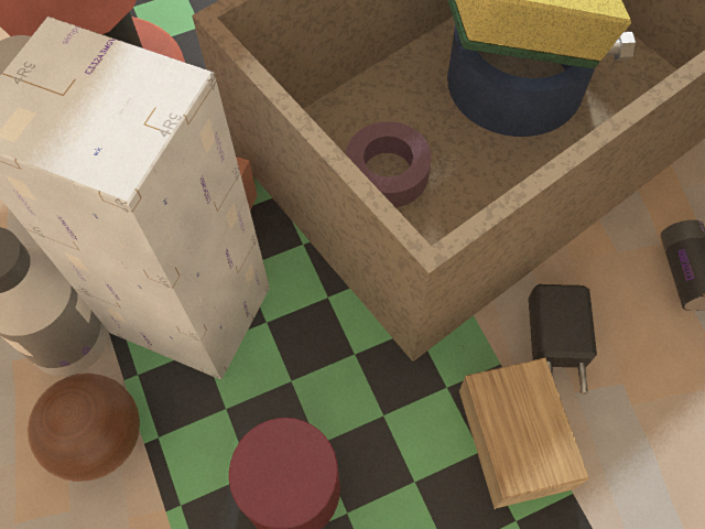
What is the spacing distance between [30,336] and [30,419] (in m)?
0.043

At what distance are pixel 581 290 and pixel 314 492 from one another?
197 millimetres

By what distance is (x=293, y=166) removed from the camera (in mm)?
420

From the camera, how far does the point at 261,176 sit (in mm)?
493

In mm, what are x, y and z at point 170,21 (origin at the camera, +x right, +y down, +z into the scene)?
(-138, -184, 573)

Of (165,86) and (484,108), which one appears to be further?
(484,108)

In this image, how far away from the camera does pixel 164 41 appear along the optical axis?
0.518m

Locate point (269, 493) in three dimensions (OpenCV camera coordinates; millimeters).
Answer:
(-40, 111, 367)

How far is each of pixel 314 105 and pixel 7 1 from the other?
0.214 metres

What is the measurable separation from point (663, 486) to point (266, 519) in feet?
0.720

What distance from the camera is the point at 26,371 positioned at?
44.9 centimetres

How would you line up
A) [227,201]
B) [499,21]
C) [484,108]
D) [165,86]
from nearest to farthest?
[165,86] → [227,201] → [499,21] → [484,108]

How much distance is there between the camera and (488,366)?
447mm

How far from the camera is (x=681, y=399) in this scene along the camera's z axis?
43.8cm

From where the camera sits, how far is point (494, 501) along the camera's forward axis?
0.407 meters

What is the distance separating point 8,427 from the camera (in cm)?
43.5

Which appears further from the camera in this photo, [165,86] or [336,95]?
[336,95]

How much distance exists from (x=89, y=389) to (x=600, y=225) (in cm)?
32.6

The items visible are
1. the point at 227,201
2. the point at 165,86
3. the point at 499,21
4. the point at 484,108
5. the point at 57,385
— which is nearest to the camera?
the point at 165,86

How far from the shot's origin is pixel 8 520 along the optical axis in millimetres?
411

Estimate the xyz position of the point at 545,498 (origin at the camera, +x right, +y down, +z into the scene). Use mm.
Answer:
(106, 128, 413)

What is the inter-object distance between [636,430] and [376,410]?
0.486 ft

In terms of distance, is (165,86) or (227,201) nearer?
(165,86)
